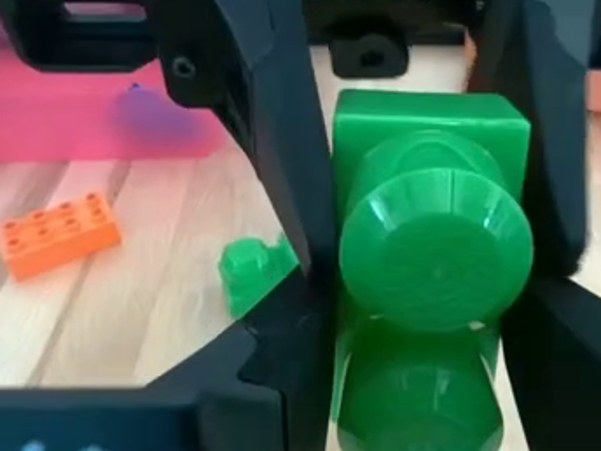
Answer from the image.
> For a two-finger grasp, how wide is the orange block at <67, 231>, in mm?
36 millimetres
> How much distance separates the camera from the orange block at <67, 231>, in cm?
33.7 centimetres
